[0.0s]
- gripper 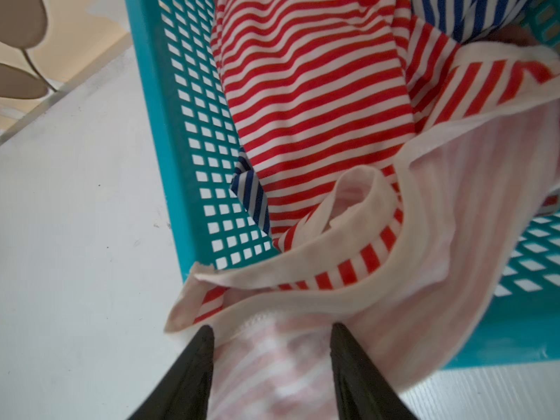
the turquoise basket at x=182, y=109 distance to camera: 5.7 in
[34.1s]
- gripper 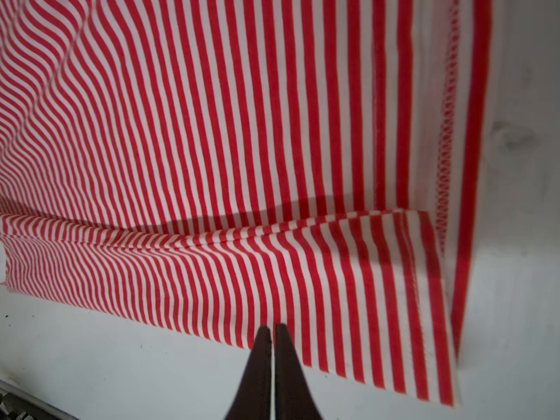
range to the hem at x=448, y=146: 3.9 in
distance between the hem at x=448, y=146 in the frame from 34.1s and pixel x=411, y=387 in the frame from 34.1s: 4.6 in
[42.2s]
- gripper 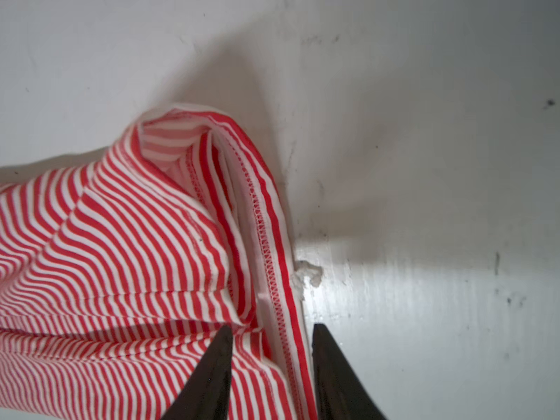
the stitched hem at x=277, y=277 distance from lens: 5.1 in
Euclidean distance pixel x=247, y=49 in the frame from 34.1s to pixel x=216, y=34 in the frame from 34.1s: 0.7 in
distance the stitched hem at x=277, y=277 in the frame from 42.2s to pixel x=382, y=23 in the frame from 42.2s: 4.6 in
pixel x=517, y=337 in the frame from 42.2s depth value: 4.3 in
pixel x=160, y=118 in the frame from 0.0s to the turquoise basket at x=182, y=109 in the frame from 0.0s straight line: 0.7 in
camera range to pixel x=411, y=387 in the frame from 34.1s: 5.1 in
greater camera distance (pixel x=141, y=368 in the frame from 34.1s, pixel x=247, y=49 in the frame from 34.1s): pixel x=141, y=368 in the frame from 34.1s
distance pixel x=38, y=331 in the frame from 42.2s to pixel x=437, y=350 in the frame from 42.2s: 11.6 in
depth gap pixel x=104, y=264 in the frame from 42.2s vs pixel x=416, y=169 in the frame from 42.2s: 1.8 in
